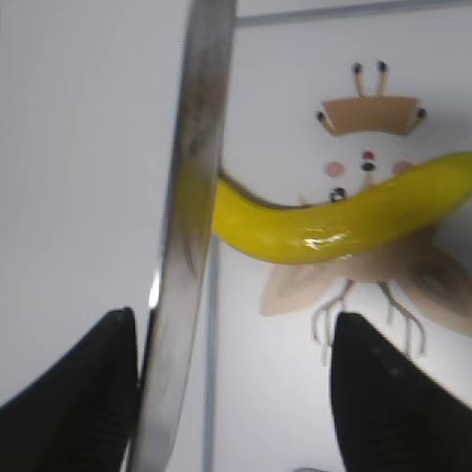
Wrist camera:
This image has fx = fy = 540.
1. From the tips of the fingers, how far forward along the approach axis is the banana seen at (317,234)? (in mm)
191 millimeters.
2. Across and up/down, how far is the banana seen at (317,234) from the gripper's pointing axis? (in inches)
2.0 inches to the right / 2.1 inches down.
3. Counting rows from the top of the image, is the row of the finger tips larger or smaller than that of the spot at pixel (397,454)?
Smaller.
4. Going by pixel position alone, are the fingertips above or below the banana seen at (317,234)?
Below.
